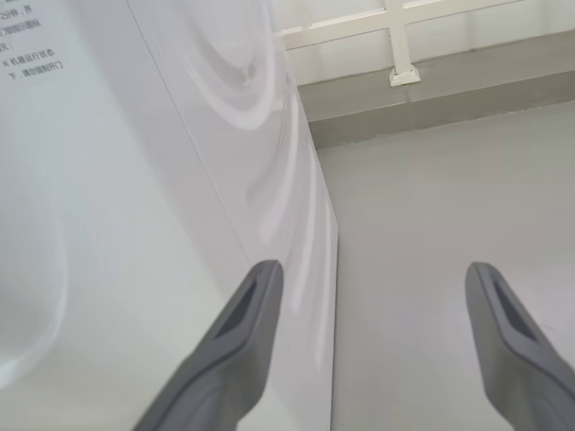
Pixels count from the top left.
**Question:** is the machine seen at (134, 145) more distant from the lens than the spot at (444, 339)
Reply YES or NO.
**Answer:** NO.

